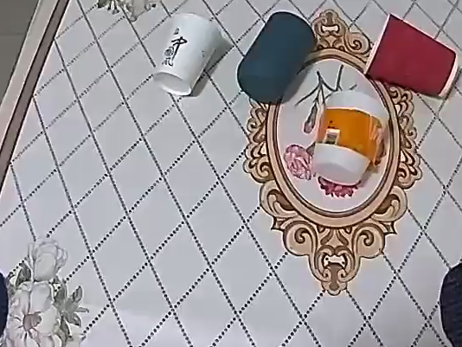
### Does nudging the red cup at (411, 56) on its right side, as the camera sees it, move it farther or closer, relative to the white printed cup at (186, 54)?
closer

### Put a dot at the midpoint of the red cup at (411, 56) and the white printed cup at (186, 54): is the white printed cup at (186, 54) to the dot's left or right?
left

